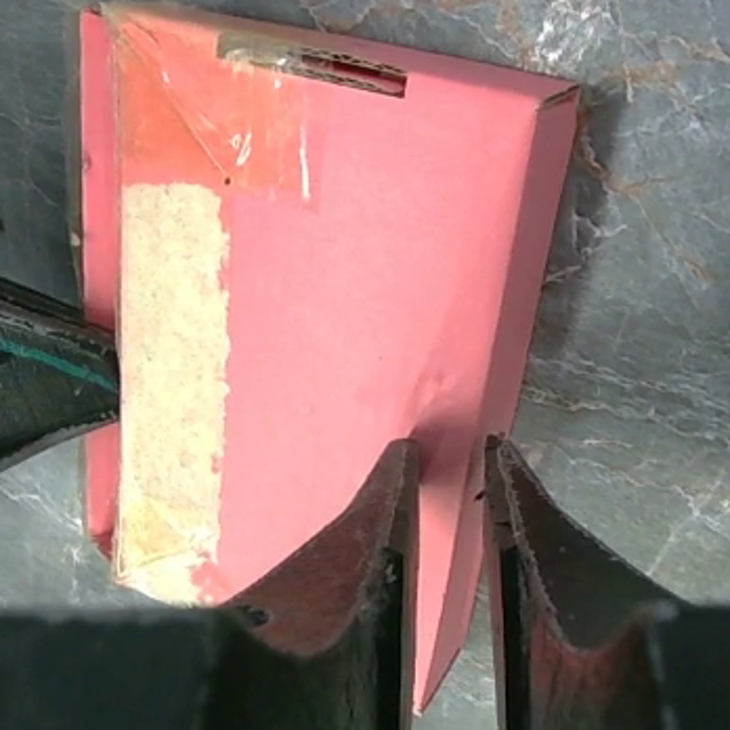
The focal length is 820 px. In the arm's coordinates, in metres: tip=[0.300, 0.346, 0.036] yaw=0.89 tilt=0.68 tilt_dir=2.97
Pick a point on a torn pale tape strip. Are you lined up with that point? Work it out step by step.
Torn pale tape strip: at (175, 357)
Going straight down, the gripper lands at: (451, 458)
Error right in the image ≈ -0.057 m
Error up in the image ≈ 0.013 m
Image right, in the arm's axes = (cos(yaw), sin(yaw)) = (cos(0.89), sin(0.89)) = (0.629, 0.777)
Image up, in the arm's axes = (-sin(yaw), cos(yaw)) = (-0.777, 0.629)
Move = error right × image right + error up × image up = -0.057 × (0.629, 0.777) + 0.013 × (-0.777, 0.629) = (-0.046, -0.036) m
New position = tip + move = (0.300, 0.346) + (-0.046, -0.036) = (0.254, 0.310) m
Distance to move = √((-0.046)² + (-0.036)²) = 0.058 m
Lined up (within 0.02 m)? 0.058 ≥ 0.02, so no
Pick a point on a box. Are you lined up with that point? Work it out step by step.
Box: at (342, 229)
Going straight down, the gripper lands at: (451, 458)
Error right in the image ≈ -0.019 m
Error up in the image ≈ 0.040 m
Image right, in the arm's axes = (cos(yaw), sin(yaw)) = (cos(0.89), sin(0.89)) = (0.629, 0.777)
Image up, in the arm's axes = (-sin(yaw), cos(yaw)) = (-0.777, 0.629)
Move = error right × image right + error up × image up = -0.019 × (0.629, 0.777) + 0.040 × (-0.777, 0.629) = (-0.043, 0.010) m
New position = tip + move = (0.300, 0.346) + (-0.043, 0.010) = (0.257, 0.356) m
Distance to move = √((-0.043)² + 0.010²) = 0.044 m
Lined up (within 0.02 m)? 0.044 ≥ 0.02, so no
